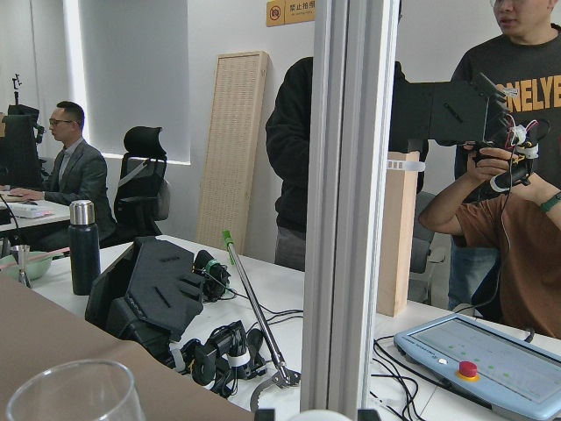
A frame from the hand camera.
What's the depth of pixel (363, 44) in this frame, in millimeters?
321 mm.
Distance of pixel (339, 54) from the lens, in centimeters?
33.2 cm.
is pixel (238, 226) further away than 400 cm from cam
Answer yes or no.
No.
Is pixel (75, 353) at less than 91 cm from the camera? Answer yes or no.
Yes.
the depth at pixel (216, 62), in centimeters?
282.2 cm.
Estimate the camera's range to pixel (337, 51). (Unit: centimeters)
33.4 cm.
